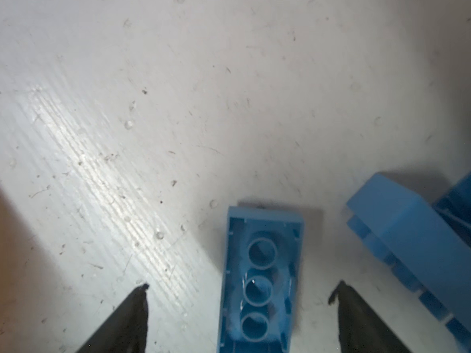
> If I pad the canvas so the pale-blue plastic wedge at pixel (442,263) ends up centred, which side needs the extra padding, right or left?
Right.
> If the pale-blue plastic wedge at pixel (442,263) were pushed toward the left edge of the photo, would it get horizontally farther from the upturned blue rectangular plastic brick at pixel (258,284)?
No.
